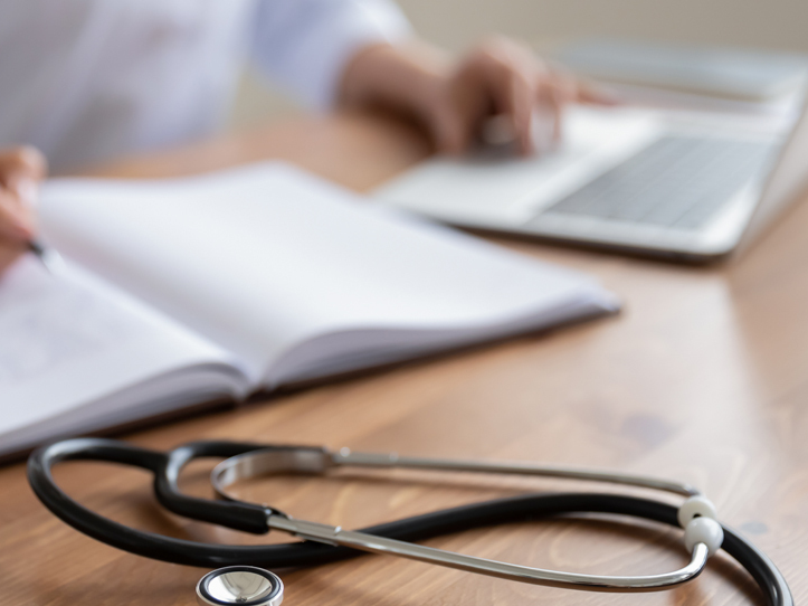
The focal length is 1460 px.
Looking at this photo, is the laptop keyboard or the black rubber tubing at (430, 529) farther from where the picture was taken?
laptop keyboard
